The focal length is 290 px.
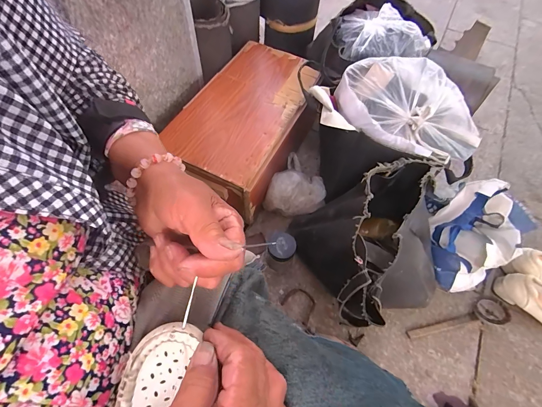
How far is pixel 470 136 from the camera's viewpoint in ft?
2.05

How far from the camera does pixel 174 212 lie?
214 mm

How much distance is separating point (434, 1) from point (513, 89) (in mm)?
694

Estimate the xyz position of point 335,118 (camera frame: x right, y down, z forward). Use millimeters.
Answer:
(132, -175, 608)

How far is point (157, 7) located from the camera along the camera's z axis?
56.8 centimetres

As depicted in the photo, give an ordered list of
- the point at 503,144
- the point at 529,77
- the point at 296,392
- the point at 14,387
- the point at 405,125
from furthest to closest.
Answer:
the point at 529,77, the point at 503,144, the point at 405,125, the point at 296,392, the point at 14,387

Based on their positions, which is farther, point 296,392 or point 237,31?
point 237,31

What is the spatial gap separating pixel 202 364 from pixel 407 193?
1.944ft

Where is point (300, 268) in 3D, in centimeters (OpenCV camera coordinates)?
(7.2, 15.9, 72.3)

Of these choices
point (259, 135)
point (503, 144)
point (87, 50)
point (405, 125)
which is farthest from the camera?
point (503, 144)

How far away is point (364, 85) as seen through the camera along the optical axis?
61.6 cm

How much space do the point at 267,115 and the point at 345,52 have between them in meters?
0.26

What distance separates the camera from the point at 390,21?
724 millimetres

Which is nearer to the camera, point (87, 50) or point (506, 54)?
point (87, 50)

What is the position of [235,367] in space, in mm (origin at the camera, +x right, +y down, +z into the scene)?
(-22, 103, 185)

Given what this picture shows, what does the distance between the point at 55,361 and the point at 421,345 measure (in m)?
0.68

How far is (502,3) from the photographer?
1292mm

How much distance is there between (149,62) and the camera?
0.62 meters

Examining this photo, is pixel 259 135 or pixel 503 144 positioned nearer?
pixel 259 135

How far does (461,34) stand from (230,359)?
60.49 inches

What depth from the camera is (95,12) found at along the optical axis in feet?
1.53

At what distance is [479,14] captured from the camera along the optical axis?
1.26 m

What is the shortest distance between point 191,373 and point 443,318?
0.67 meters
